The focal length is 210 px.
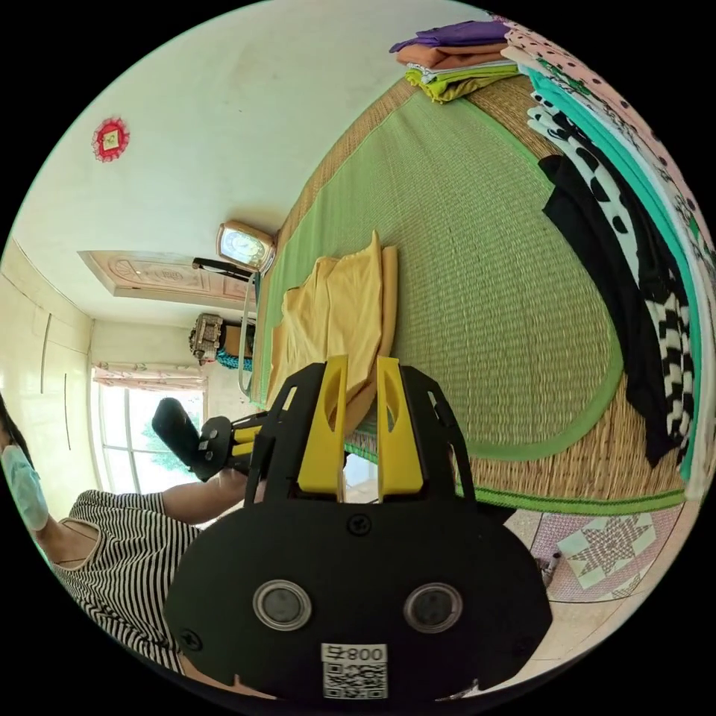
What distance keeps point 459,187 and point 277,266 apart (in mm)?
979

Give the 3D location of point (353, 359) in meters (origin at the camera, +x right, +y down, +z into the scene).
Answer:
(-0.010, -0.007, 0.317)

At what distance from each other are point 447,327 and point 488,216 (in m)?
0.136

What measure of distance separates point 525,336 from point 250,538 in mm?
210

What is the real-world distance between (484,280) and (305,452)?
0.698ft

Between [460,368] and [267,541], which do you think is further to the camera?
[460,368]

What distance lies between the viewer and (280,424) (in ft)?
0.253

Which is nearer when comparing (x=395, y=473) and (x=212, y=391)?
(x=395, y=473)

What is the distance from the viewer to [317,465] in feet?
0.211

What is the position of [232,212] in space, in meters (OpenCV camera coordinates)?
(-0.702, -0.826, 0.842)

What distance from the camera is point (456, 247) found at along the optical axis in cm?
20.4

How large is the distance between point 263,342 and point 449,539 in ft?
3.710

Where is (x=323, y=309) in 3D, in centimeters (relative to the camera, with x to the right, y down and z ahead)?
(-7.8, -11.3, 42.7)

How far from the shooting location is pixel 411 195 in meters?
0.262

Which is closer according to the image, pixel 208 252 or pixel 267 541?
pixel 267 541

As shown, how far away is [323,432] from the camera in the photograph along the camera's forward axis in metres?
0.075

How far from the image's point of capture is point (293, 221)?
82.0cm

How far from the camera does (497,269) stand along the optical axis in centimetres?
16.5

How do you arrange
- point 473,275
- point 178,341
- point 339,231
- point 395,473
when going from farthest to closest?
point 178,341 > point 339,231 > point 473,275 > point 395,473

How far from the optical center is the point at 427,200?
0.237m

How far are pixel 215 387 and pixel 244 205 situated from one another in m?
2.906

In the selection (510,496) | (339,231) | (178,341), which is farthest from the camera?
(178,341)

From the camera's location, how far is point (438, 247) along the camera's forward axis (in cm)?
22.4
